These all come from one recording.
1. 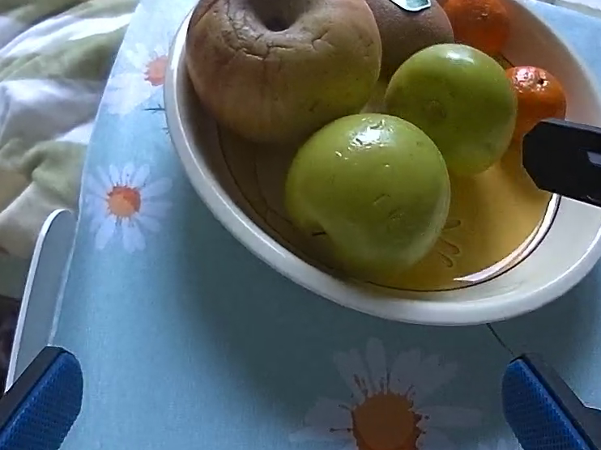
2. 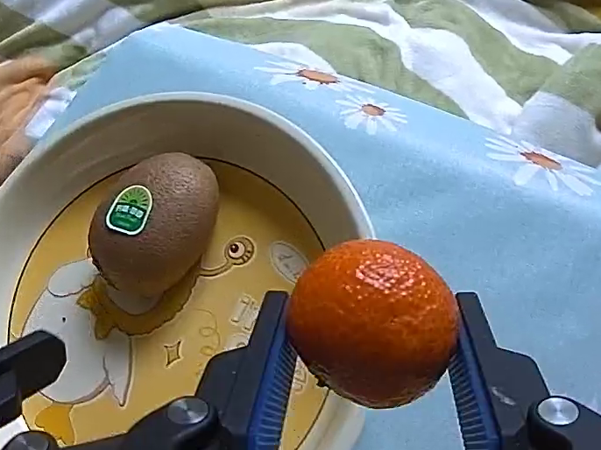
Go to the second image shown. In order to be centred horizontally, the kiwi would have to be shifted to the right.
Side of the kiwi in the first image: right.
